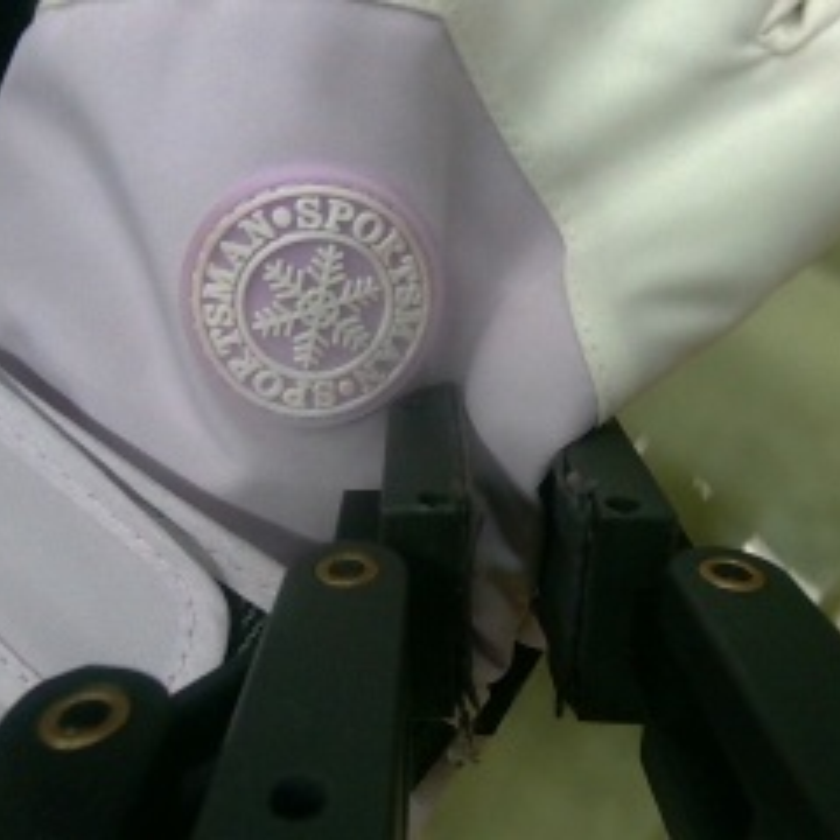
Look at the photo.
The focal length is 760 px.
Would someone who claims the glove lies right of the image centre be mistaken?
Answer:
yes
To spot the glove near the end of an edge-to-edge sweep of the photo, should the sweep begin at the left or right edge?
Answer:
right
